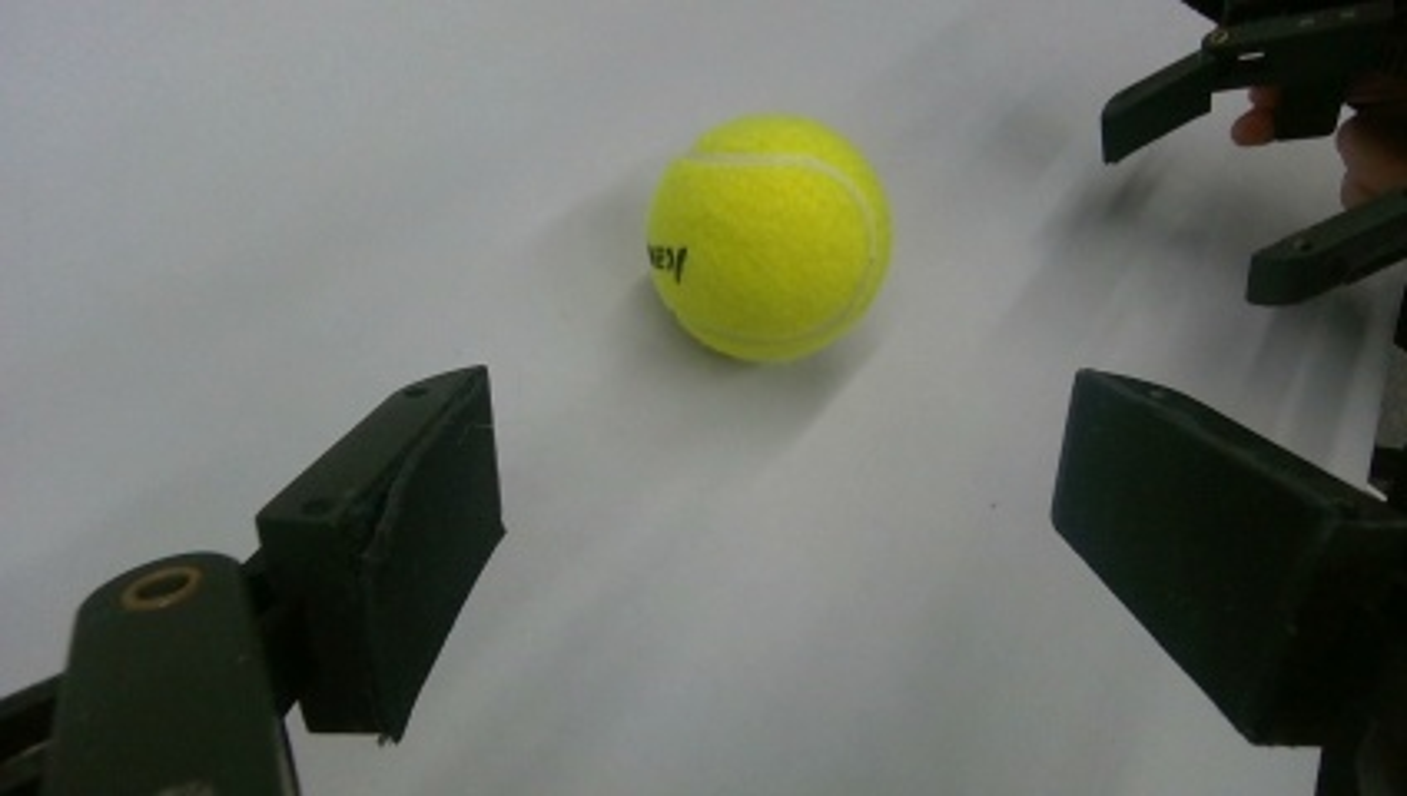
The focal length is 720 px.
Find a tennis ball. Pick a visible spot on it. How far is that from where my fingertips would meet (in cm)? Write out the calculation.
Where the fingertips would meet: pixel (768, 411), depth ~ 11.2 cm
Tennis ball: pixel (768, 210), depth ~ 16.7 cm
Forward = object depth - fingertip depth = 16.7 - 11.2 = 5.5 cm
Right of the fingertips ~ 0.5 cm
Down from the fingertips ~ -4.6 cm
Total distance = sqrt(forward**2 + right**2 + down**2) = sqrt(5.5**2 + 0.5**2 + (-4.6)**2) = 7.2 cm
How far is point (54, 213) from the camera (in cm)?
19.2
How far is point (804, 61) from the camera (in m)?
0.298
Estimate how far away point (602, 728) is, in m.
0.164
